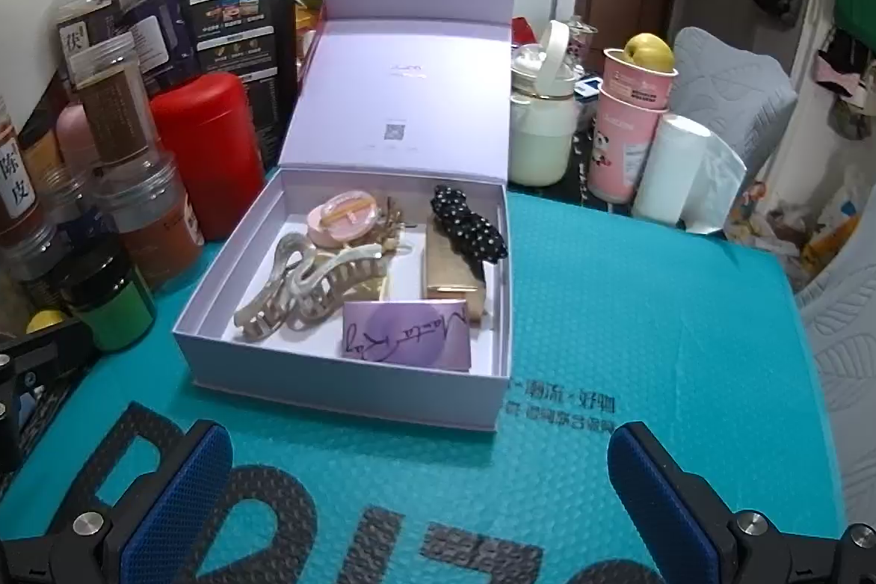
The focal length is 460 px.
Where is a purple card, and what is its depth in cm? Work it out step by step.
Pixel: (394, 333)
Edge pixels: (343, 335), (469, 335)
Size in pixels = 469 - 343 = 126 px
True size ≈ 8.7 cm
Distance = focal length × true size / size in pixels = 460 × 8.7 / 126 = 31.8 cm
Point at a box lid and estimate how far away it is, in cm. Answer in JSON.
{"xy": [406, 69], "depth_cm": 45.2}
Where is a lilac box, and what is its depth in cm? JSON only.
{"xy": [402, 107], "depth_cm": 43.7}
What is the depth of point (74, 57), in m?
0.250
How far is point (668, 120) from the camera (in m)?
0.418
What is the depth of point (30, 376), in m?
0.109
